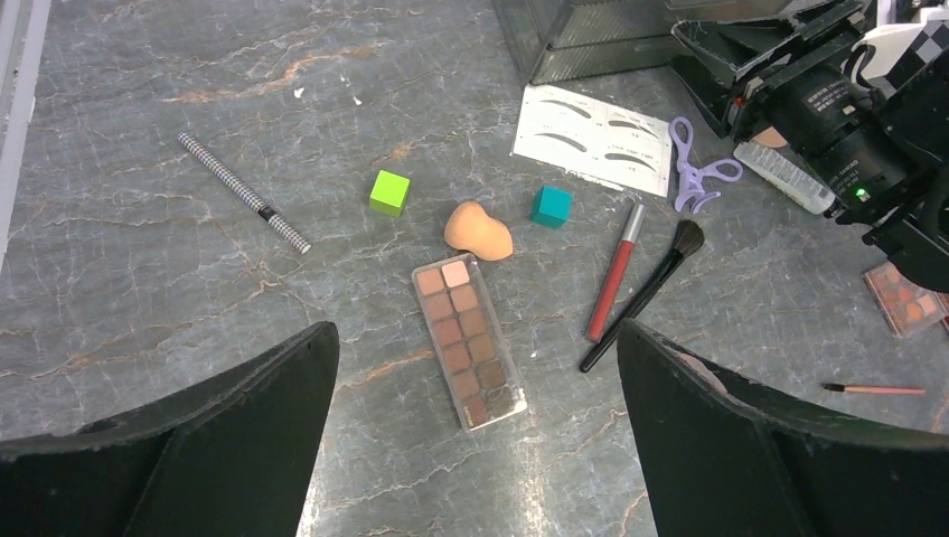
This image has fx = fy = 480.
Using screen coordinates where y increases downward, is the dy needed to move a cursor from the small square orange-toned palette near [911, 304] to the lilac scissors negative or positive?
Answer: negative
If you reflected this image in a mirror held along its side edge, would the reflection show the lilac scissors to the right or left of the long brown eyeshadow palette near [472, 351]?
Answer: left
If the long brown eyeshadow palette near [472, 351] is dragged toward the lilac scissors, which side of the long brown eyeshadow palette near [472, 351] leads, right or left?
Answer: right
